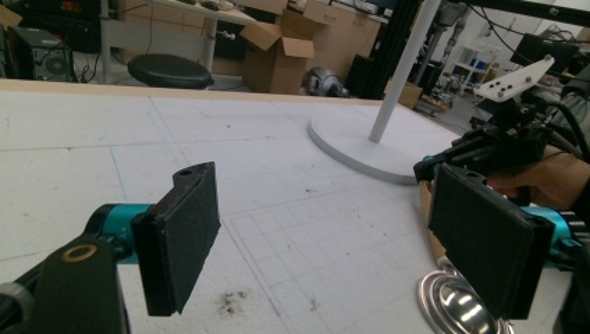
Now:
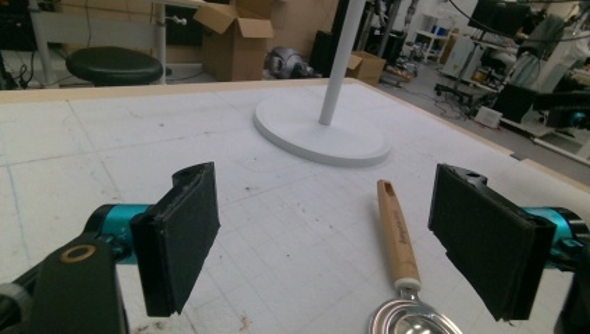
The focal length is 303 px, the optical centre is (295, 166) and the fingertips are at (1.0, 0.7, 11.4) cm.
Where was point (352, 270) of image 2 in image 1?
[407, 275]
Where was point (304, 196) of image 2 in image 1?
[358, 204]
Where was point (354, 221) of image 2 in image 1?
[406, 232]
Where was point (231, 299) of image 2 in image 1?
[301, 283]
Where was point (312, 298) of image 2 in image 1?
[372, 293]
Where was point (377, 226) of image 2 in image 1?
[427, 239]
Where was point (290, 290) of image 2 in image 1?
[351, 283]
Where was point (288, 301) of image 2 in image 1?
[351, 292]
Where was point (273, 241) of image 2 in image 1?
[334, 239]
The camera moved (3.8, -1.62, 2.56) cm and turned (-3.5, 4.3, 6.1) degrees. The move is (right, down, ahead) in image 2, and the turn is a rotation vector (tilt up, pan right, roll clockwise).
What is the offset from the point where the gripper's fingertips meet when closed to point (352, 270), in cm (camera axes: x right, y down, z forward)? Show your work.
Same point in image 1: (407, 275)
Lens distortion: small
Without the rotation = (407, 275) rotated by (3.5, -4.3, -6.1) degrees = (389, 241)
Parallax in x = 389 - 352 = 37 px
Pixels from centre = 389 - 295 = 94 px
Depth = (focal length * move right - pixels from centre * move ahead) / parallax = (303 * 3.8 - 94 * 2.56) / 37 = (1151.4 - 240.64) / 37 = 910.76 / 37 = 24.6 cm
Right of the camera = (x - centre x) * depth / focal length = (352 - 295) * 24.6 / 303 = 4.6 cm
Down from the camera = (y - centre y) * depth / focal length = (270 - 166) * 24.6 / 303 = 8.4 cm
Offset = (right, down, depth) - fingertips = (4.6, 8.4, 24.6) - (1.0, 0.7, 11.4) = (3.6, 7.7, 13.2) cm
Would the fingertips close on that exact spot? no
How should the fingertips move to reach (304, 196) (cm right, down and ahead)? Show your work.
Same point in image 1: (358, 204)
Lens distortion: small
Without the rotation = (358, 204) rotated by (3.5, -4.3, -6.1) degrees = (337, 179)
Parallax in x = 337 - 304 = 33 px
Pixels from centre = 337 - 295 = 42 px
Depth = (focal length * move right - pixels from centre * move ahead) / parallax = (303 * 3.8 - 42 * 2.56) / 33 = (1151.4 - 107.52) / 33 = 1043.88 / 33 = 31.6 cm
Right of the camera = (x - centre x) * depth / focal length = (304 - 295) * 31.6 / 303 = 0.9 cm
Down from the camera = (y - centre y) * depth / focal length = (196 - 166) * 31.6 / 303 = 3.1 cm
Offset = (right, down, depth) - fingertips = (0.9, 3.1, 31.6) - (1.0, 0.7, 11.4) = (-0.1, 2.4, 20.2) cm
Would the fingertips close on that exact spot? no
